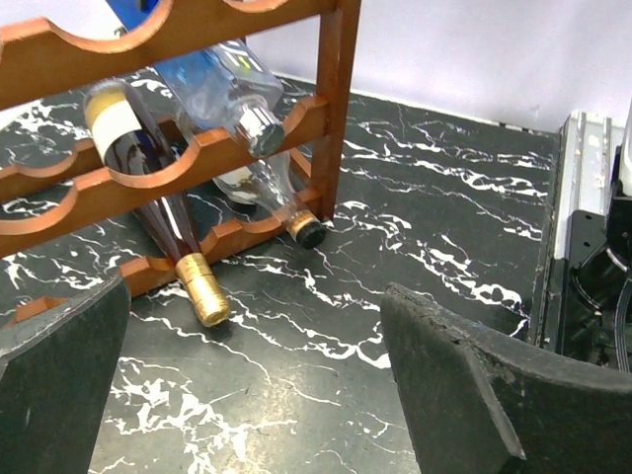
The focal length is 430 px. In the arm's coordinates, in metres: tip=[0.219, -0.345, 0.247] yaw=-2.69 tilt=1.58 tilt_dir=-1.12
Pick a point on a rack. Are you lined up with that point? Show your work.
Rack: pixel (29, 71)
Going straight down, the gripper lands at: (265, 460)
Gap right in the picture ≈ -0.125 m
Gap up in the picture ≈ 0.143 m
Picture right, in the arm's axes = (cos(yaw), sin(yaw)) = (cos(-2.69), sin(-2.69)) = (-0.900, -0.436)
Picture up, in the arm's axes = (-sin(yaw), cos(yaw)) = (0.436, -0.900)
Move = gap right × picture right + gap up × picture up = -0.125 × (-0.900, -0.436) + 0.143 × (0.436, -0.900) = (0.175, -0.074) m
Goal = tip + move = (0.219, -0.345) + (0.175, -0.074) = (0.394, -0.419) m
Distance to move = √(0.175² + (-0.074)²) = 0.190 m
Lined up (within 0.02 m)? 0.190 ≥ 0.02, so no
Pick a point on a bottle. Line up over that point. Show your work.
Bottle: pixel (130, 142)
Going straight down, the gripper lands at: (265, 460)
Gap right in the picture ≈ -0.134 m
Gap up in the picture ≈ 0.284 m
Picture right, in the arm's axes = (cos(yaw), sin(yaw)) = (cos(-2.69), sin(-2.69)) = (-0.900, -0.436)
Picture up, in the arm's axes = (-sin(yaw), cos(yaw)) = (0.436, -0.900)
Move = gap right × picture right + gap up × picture up = -0.134 × (-0.900, -0.436) + 0.284 × (0.436, -0.900) = (0.244, -0.197) m
Goal = tip + move = (0.219, -0.345) + (0.244, -0.197) = (0.463, -0.542) m
Distance to move = √(0.244² + (-0.197)²) = 0.314 m
Lined up already (within 0.02 m)? 0.314 ≥ 0.02, so no
